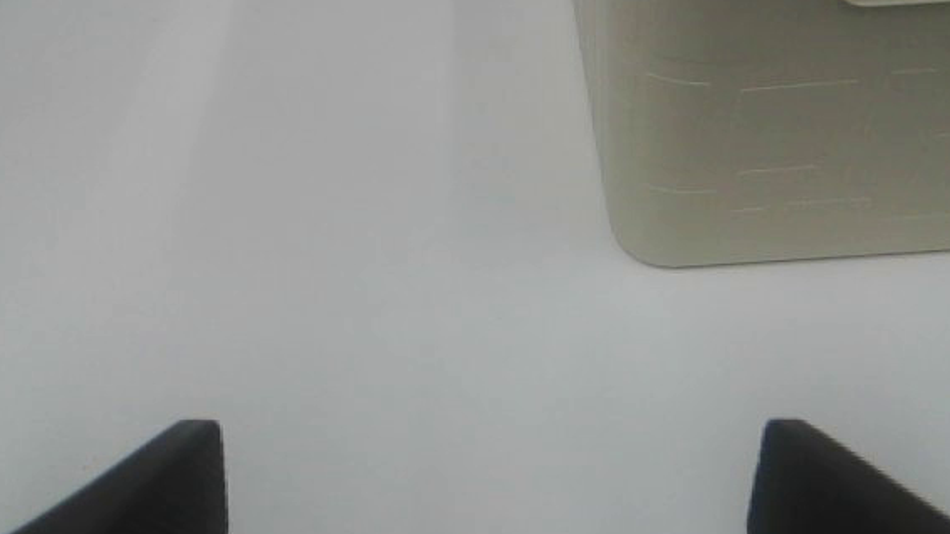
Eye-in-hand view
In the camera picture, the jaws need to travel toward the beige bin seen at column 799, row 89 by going up.
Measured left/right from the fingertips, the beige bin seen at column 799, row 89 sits 4.9 in right.
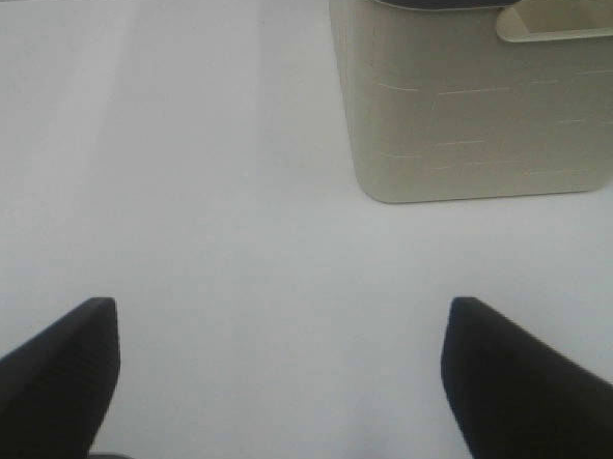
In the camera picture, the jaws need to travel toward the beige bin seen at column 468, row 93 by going up.
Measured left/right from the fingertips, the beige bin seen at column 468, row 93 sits 4.8 in right.
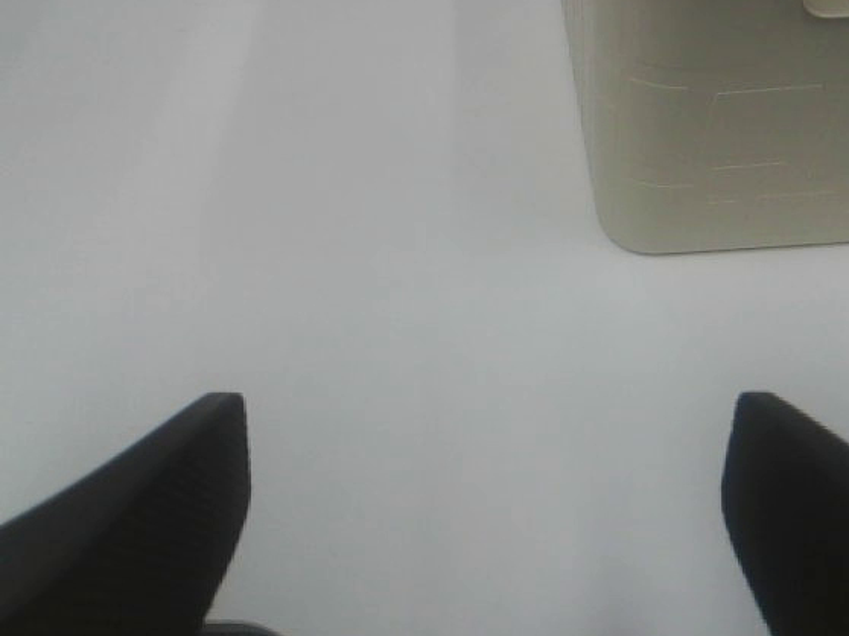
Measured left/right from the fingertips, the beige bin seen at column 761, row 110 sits 4.9 in right.
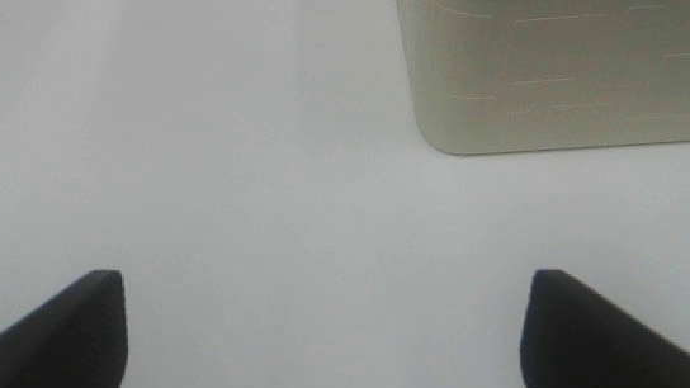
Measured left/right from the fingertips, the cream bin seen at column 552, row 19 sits 4.8 in right.
